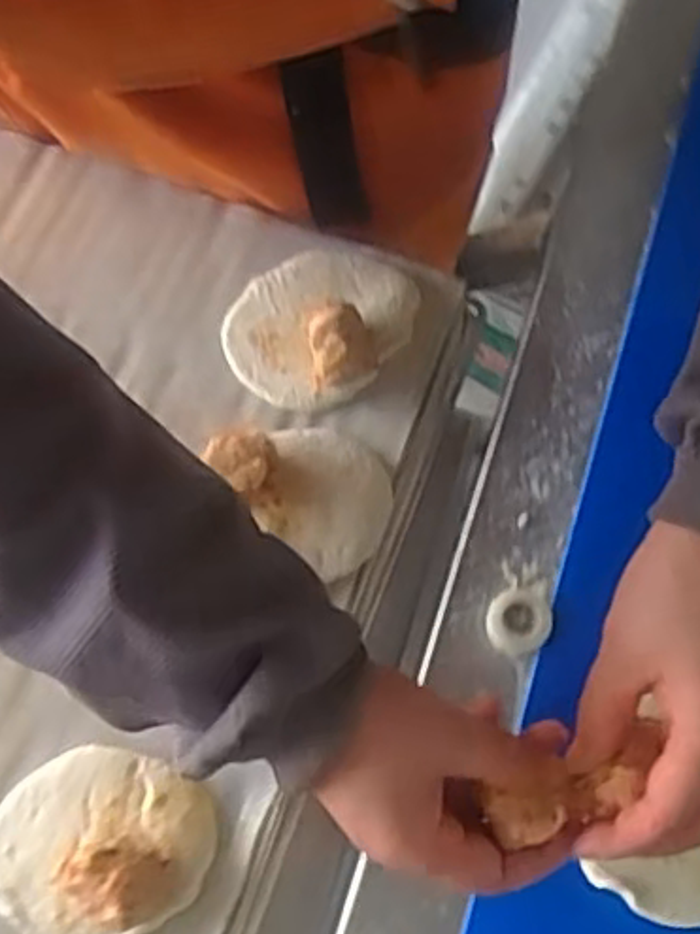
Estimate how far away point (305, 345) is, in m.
0.552
